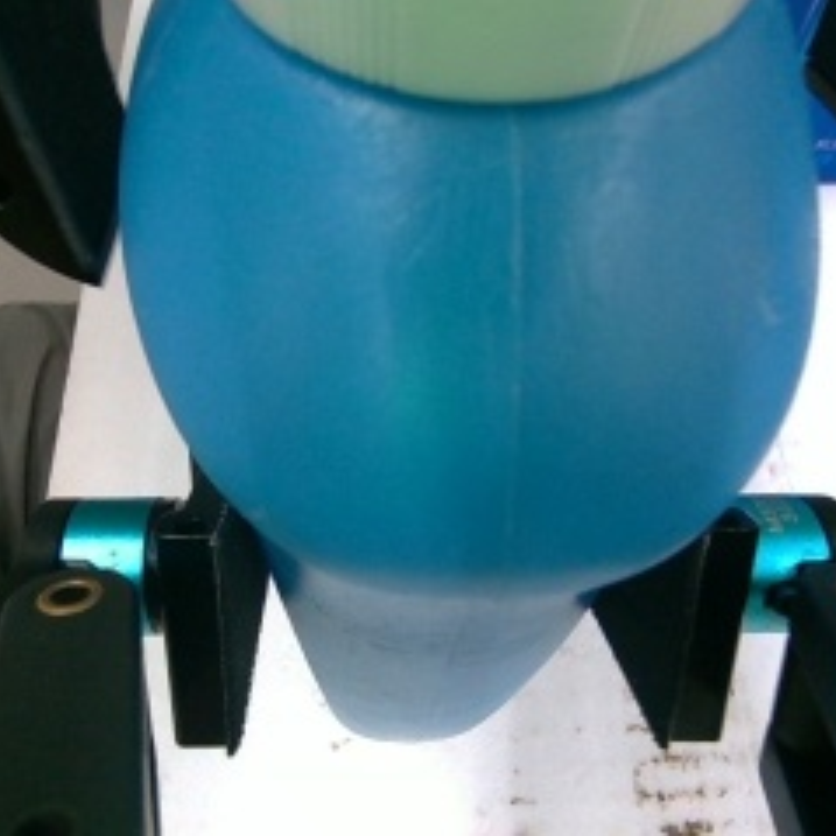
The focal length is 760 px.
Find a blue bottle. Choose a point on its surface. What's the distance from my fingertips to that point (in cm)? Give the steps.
Where the fingertips would meet: at (402, 459), depth ~ 11.2 cm
Blue bottle: at (473, 299), depth ~ 4.0 cm
Ahead = object depth - fingertip depth = 4.0 - 11.2 = -7.2 cm
Right of the fingertips ~ -0.2 cm
Down from the fingertips ~ -1.3 cm
Total distance = sqrt(ahead**2 + right**2 + down**2) = sqrt((-7.2)**2 + (-0.2)**2 + (-1.3)**2) = 7.3 cm
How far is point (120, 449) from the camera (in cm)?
32.1
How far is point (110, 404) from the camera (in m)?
0.33
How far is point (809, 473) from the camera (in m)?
0.29
